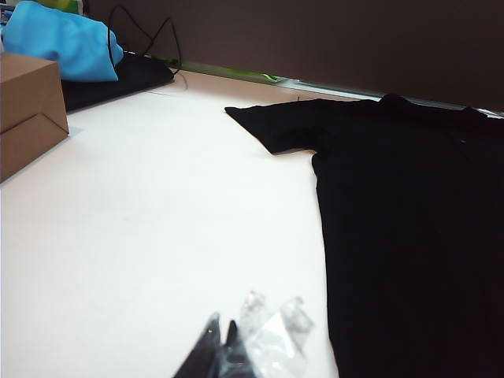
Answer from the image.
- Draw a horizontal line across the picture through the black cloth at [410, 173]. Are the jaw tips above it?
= Nope.
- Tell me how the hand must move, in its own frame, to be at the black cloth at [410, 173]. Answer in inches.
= right: 7.9; down: 4.9; forward: 13.8
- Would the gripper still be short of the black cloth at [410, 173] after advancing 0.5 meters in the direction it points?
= Nope.
